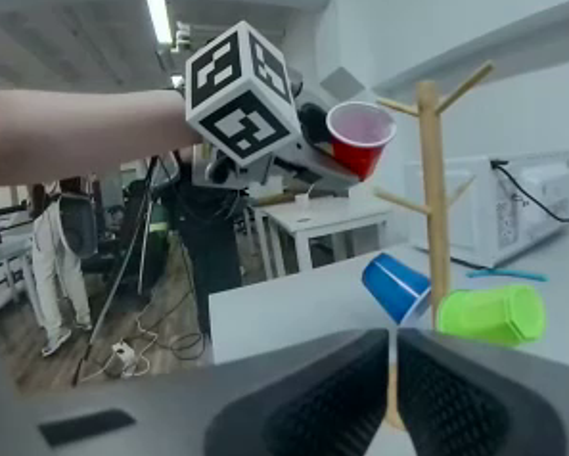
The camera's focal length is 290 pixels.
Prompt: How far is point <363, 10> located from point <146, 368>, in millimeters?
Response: 2601 mm

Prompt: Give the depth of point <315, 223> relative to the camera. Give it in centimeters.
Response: 145.0 cm

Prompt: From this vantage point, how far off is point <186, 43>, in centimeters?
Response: 335.8 cm

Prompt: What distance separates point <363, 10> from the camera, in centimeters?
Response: 147.5 cm

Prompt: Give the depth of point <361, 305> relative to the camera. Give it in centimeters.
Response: 53.4 cm

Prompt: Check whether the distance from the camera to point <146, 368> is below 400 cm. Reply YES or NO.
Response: YES

